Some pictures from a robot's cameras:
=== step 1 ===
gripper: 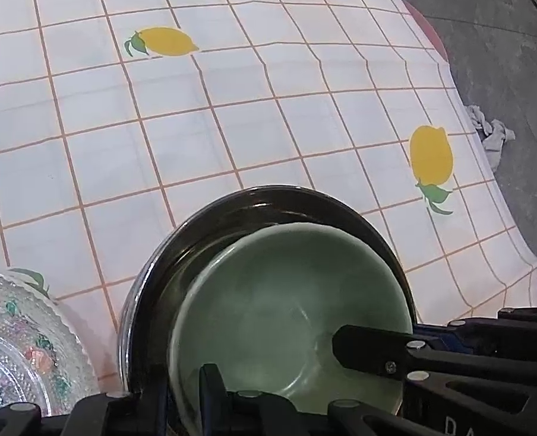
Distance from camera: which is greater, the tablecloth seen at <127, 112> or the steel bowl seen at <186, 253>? the tablecloth
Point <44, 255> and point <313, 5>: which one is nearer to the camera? point <44, 255>
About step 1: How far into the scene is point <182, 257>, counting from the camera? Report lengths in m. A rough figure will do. ~0.15 metres
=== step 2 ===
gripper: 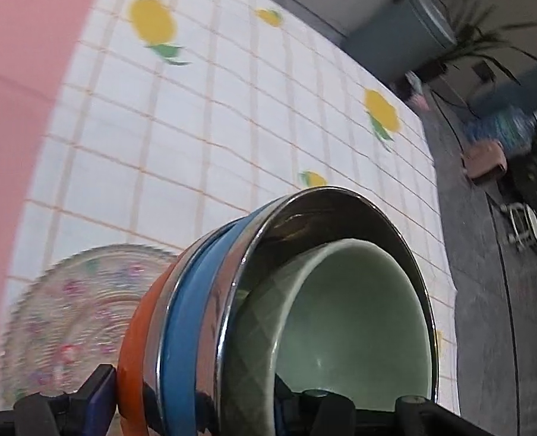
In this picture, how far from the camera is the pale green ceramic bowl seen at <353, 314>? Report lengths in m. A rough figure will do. ~0.17 metres
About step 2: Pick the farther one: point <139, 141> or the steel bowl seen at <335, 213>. point <139, 141>
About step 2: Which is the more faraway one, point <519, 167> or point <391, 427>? point <519, 167>
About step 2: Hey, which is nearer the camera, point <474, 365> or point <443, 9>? point <474, 365>
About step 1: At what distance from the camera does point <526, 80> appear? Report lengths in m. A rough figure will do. ~1.30 metres
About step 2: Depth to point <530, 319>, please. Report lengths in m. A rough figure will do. ~2.36 metres
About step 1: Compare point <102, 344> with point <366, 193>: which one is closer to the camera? point <102, 344>
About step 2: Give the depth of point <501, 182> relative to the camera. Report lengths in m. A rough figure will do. ~2.63 metres
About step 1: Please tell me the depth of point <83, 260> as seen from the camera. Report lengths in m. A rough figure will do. ~0.23 metres
